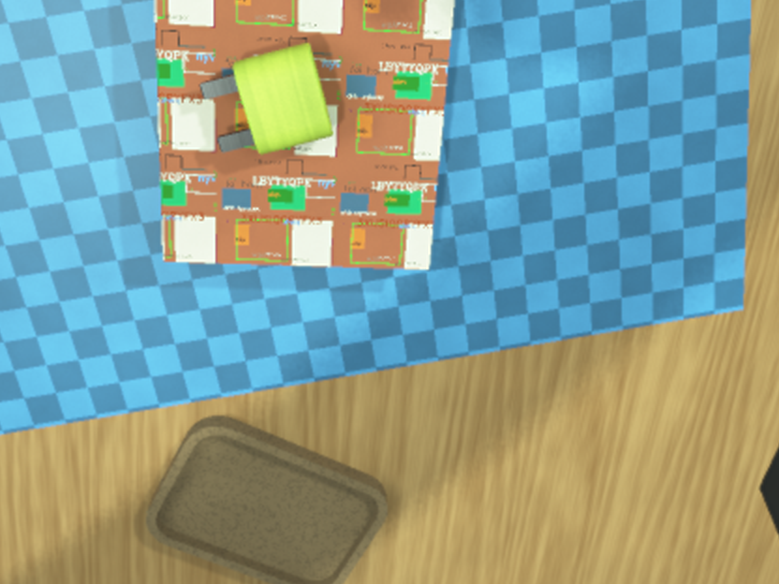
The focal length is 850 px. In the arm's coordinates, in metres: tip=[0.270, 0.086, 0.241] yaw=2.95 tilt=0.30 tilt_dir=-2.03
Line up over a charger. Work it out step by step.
Charger: at (276, 100)
Spot straight below the gripper: (321, 70)
Error right in the image ≈ -0.018 m
Error up in the image ≈ -0.008 m
Image right, in the arm's axes = (cos(yaw), sin(yaw)) = (cos(2.95), sin(2.95)) = (-0.982, 0.190)
Image up, in the arm's axes = (-sin(yaw), cos(yaw)) = (-0.190, -0.982)
Move = error right × image right + error up × image up = -0.018 × (-0.982, 0.190) + (-0.008) × (-0.190, -0.982) = (0.019, 0.004) m
Target = tip + move = (0.270, 0.086) + (0.019, 0.004) = (0.289, 0.090) m
Length of the move = √(0.019² + 0.004²) = 0.019 m
Lined up before moving (within 0.02 m)? 0.019 < 0.02, so yes
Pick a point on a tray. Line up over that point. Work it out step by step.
Tray: at (266, 508)
Spot straight below the gripper: (321, 70)
Error right in the image ≈ -0.033 m
Error up in the image ≈ -0.236 m
Image right, in the arm's axes = (cos(yaw), sin(yaw)) = (cos(2.95), sin(2.95)) = (-0.982, 0.190)
Image up, in the arm's axes = (-sin(yaw), cos(yaw)) = (-0.190, -0.982)
Move = error right × image right + error up × image up = -0.033 × (-0.982, 0.190) + (-0.236) × (-0.190, -0.982) = (0.077, 0.225) m
Target = tip + move = (0.270, 0.086) + (0.077, 0.225) = (0.347, 0.311) m
Length of the move = √(0.077² + 0.225²) = 0.238 m
Lined up before moving (within 0.02 m)? 0.238 ≥ 0.02, so no
